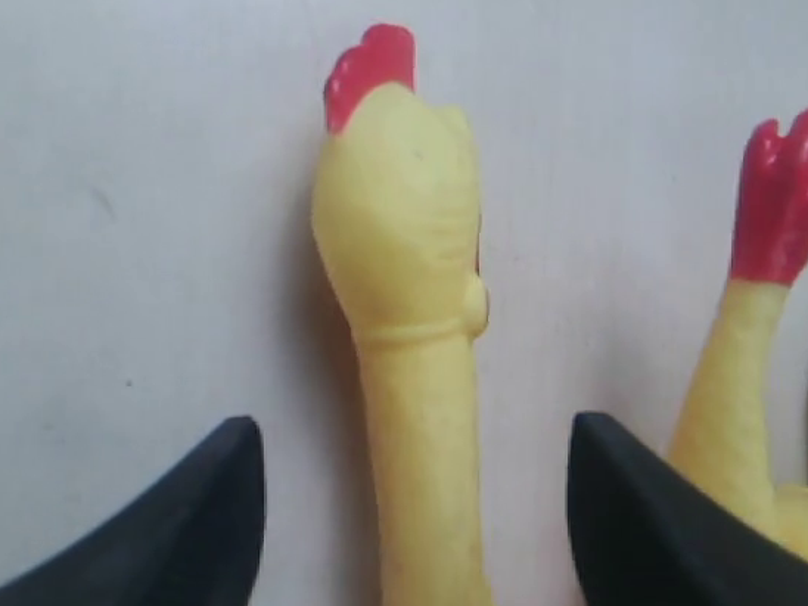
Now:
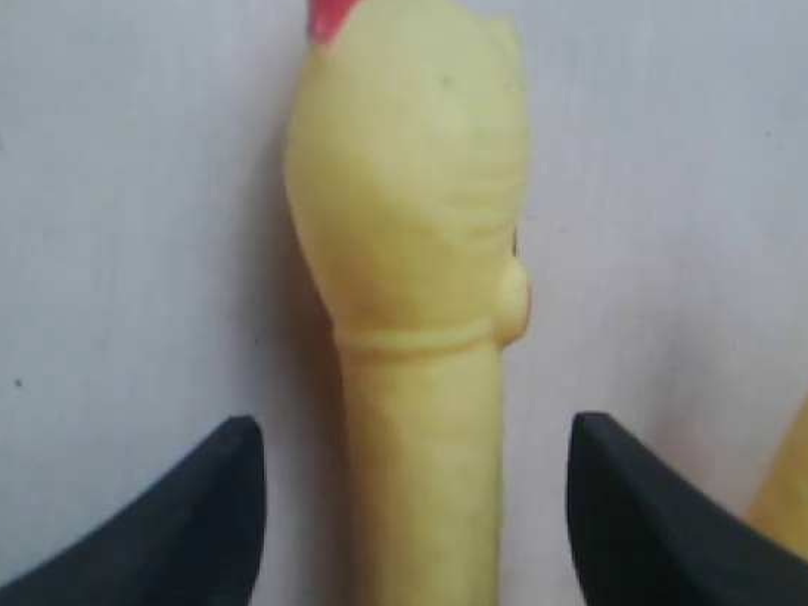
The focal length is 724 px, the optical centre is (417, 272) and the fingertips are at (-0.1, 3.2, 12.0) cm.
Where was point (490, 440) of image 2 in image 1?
[468, 406]
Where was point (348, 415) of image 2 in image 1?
[366, 391]
